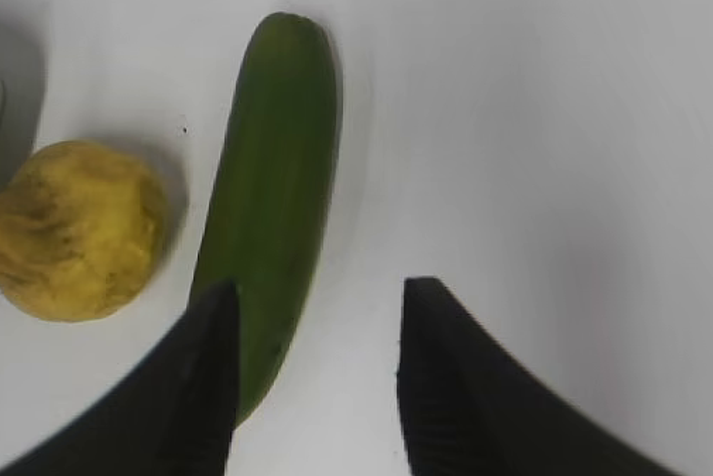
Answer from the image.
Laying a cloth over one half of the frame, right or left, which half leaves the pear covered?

left

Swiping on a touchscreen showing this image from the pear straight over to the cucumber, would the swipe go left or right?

right

